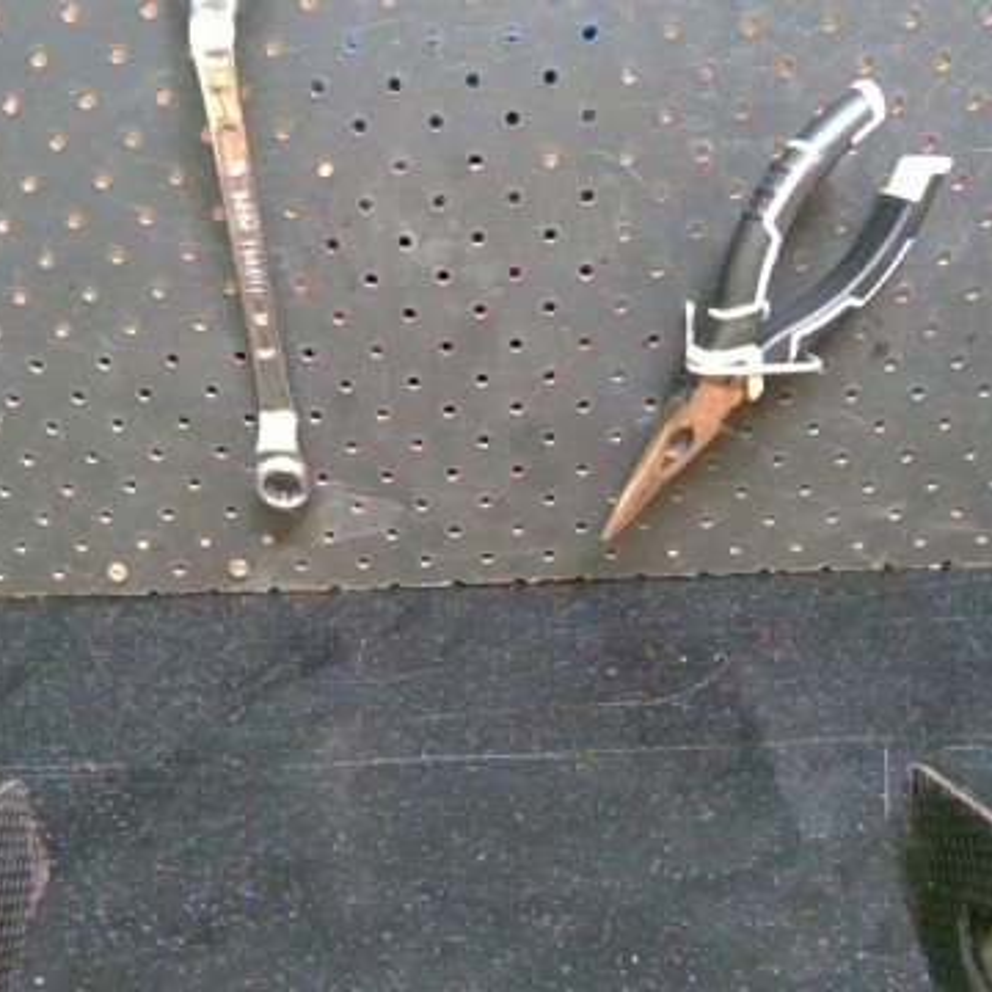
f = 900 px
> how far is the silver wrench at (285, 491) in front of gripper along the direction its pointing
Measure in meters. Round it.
0.24 meters
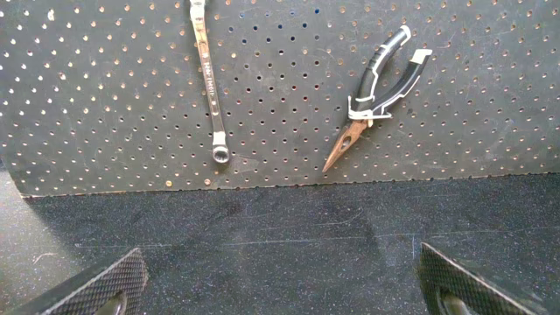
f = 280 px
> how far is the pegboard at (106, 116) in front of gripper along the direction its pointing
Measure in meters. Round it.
0.24 meters
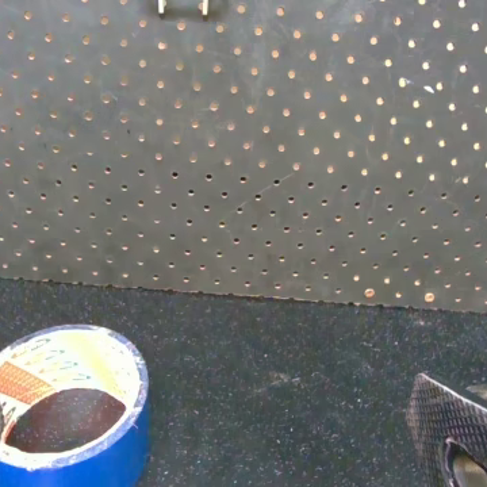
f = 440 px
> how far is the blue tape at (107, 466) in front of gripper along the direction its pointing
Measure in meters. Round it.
0.06 meters
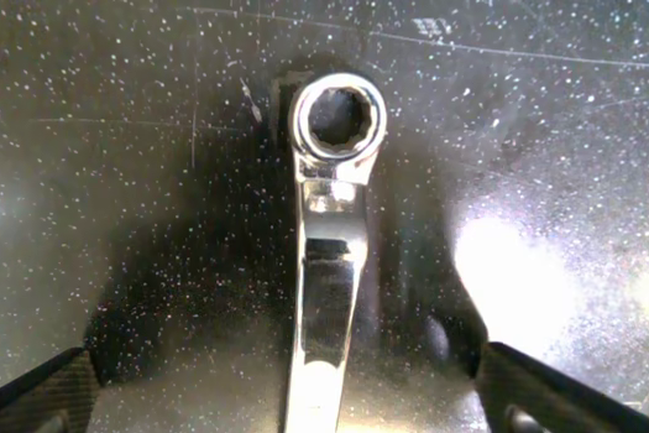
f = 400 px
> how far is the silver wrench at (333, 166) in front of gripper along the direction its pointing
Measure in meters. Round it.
0.01 meters
